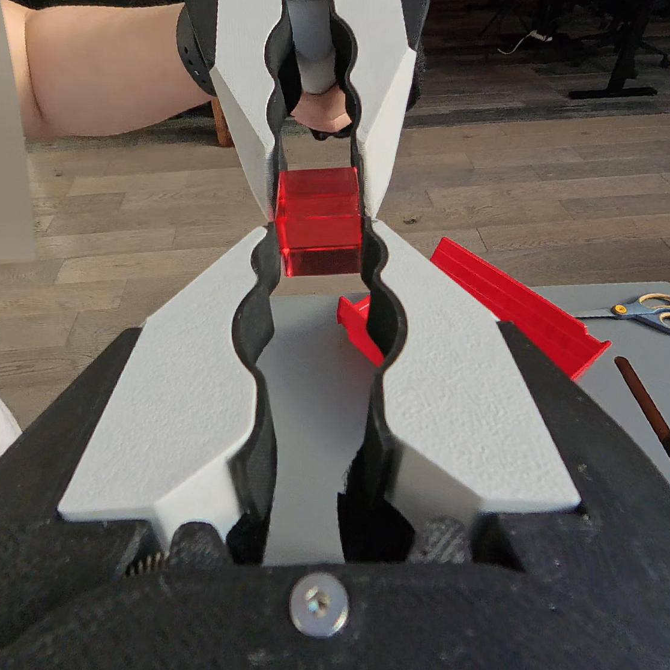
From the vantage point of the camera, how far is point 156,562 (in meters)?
0.068

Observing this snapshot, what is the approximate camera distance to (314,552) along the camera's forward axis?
0.570m

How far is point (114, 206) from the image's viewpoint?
2.282 metres

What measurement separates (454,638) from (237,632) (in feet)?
0.070

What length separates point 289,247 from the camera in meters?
0.134

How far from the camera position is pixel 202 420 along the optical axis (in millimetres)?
77

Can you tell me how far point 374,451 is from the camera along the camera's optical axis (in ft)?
0.267

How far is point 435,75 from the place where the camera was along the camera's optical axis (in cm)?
330.8

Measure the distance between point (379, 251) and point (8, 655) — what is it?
0.093m

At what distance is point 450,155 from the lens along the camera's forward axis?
2548mm

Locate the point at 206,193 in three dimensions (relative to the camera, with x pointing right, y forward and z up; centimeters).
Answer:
(-65.0, 234.1, 73.4)

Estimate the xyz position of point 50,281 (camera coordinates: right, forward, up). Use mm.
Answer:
(-1165, 1937, 237)

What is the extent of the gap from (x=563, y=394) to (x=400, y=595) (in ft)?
0.144

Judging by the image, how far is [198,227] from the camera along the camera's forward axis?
2155 mm

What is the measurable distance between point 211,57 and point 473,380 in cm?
14.7

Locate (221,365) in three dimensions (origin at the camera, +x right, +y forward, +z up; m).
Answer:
(-0.020, 0.086, -0.004)
